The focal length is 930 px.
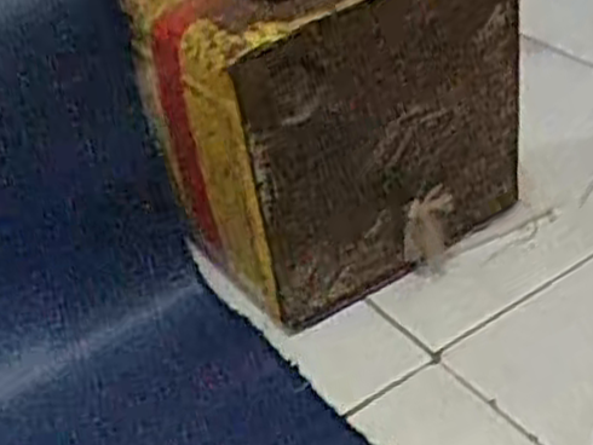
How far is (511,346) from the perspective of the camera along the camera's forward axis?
0.67m

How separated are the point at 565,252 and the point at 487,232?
0.08 m

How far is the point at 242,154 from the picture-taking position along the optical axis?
0.67 meters

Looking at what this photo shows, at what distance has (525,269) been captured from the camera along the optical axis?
78.2 centimetres

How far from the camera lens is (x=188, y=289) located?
0.71 m

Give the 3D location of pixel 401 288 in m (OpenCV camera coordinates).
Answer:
(0.083, 0.053, 0.741)

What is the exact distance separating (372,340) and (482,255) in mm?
124

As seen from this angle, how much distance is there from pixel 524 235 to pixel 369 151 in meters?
0.19

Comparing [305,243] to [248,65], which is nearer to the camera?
[248,65]

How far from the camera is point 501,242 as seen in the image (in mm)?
772

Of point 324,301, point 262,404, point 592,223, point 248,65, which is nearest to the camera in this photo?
point 248,65

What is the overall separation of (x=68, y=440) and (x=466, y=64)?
1.245 feet

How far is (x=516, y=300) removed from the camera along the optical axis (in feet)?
2.33

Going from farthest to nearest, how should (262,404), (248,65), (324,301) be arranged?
(324,301), (262,404), (248,65)

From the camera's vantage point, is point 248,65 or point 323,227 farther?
point 323,227

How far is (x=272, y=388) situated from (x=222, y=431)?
49 mm

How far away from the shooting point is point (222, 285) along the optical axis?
72.8 cm

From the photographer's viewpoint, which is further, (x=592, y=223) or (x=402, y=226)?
(x=592, y=223)

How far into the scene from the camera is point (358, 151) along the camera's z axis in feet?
2.17

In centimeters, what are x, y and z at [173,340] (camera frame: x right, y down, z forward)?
(-9.1, 8.7, 69.4)

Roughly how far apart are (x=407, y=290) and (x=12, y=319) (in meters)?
0.30

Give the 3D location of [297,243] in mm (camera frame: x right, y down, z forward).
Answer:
(1, 15, 676)

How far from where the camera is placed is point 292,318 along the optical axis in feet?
2.31
